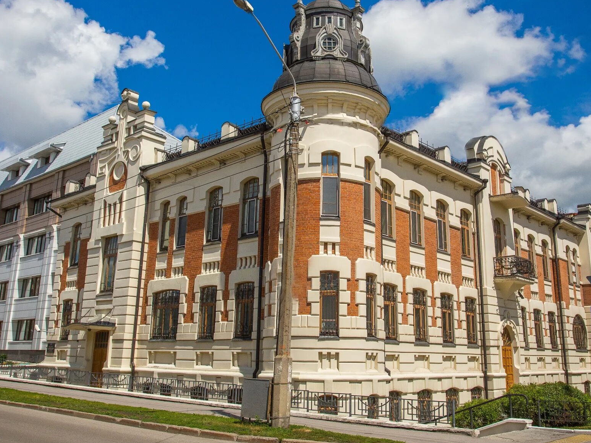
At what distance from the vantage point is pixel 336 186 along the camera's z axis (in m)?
21.4

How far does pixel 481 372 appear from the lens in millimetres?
26481

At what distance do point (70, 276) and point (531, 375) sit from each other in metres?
24.3

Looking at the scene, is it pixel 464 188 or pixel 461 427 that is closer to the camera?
pixel 461 427

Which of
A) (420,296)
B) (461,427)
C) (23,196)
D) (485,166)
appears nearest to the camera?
(461,427)

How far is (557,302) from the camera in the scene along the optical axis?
112 ft

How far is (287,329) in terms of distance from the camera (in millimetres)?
14397

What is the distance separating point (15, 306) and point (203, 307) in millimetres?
26308

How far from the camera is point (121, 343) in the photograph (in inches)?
1083

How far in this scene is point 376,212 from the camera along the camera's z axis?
22.5 m

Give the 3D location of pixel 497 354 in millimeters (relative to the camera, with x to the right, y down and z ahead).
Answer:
(9297, 6128, 27320)

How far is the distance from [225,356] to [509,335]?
14362mm

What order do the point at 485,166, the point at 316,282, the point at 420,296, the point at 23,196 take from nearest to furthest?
the point at 316,282
the point at 420,296
the point at 485,166
the point at 23,196

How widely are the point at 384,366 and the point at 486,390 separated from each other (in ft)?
26.1

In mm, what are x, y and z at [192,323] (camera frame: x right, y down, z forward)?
(-4133, 4109, 25122)

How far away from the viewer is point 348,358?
1984 cm

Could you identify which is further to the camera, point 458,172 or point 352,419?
point 458,172

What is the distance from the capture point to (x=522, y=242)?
3209 centimetres

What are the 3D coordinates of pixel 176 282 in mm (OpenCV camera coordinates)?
(-5036, 2584, 26302)

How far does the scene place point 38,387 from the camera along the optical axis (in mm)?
25522

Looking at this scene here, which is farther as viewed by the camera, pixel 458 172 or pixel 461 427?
pixel 458 172

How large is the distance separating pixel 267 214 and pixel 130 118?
11.5 meters

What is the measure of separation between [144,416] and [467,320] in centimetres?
1639
